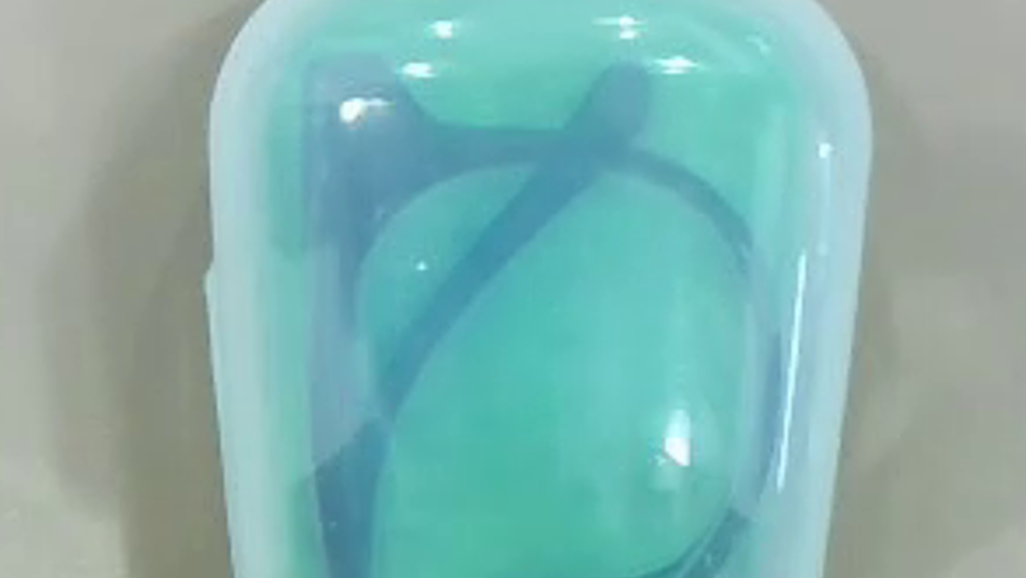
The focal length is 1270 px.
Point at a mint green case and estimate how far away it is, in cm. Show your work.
Pixel: (534, 541)
Endpoints: (229, 527), (828, 527)
Apparent size = 828 − 229 = 599 px
Physical size ≈ 6.5 cm
Distance from the camera = focal length × physical size / apparent size = 1270 × 6.5 / 599 = 13.8 cm
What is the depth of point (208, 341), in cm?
14.1
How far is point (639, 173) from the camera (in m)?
0.123
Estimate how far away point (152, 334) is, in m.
0.140
